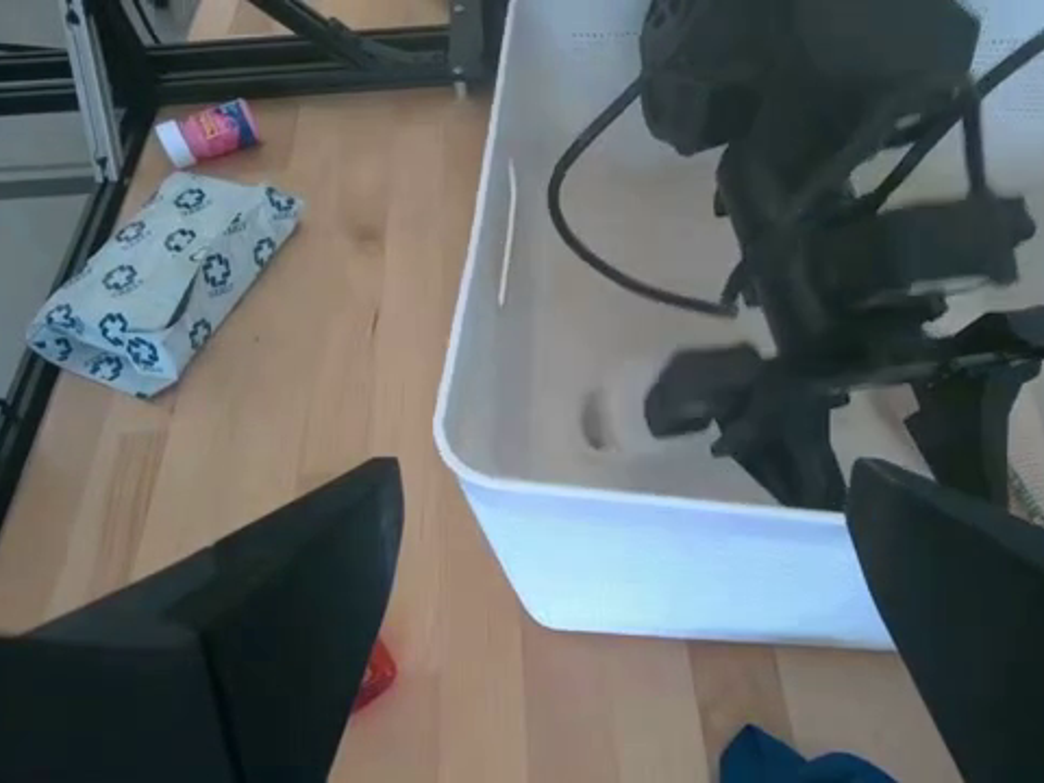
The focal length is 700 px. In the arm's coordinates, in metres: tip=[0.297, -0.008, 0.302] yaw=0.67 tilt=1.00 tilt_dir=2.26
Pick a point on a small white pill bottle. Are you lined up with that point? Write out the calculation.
Small white pill bottle: at (618, 409)
Spot straight below the gripper: (592, 779)
Offset right in the image ~ 0.024 m
Offset up in the image ~ 0.216 m
Image right, in the arm's axes = (cos(yaw), sin(yaw)) = (cos(0.67), sin(0.67)) = (0.784, 0.621)
Image up, in the arm's axes = (-sin(yaw), cos(yaw)) = (-0.621, 0.784)
Move = offset right * image right + offset up * image up = 0.024 * (0.784, 0.621) + 0.216 * (-0.621, 0.784) = (-0.115, 0.184) m
New position = tip + move = (0.297, -0.008) + (-0.115, 0.184) = (0.182, 0.176) m
Length of the move = sqrt((-0.115)**2 + 0.184**2) = 0.217 m
Lined up (within 0.02 m)? 0.217 >= 0.02, so no
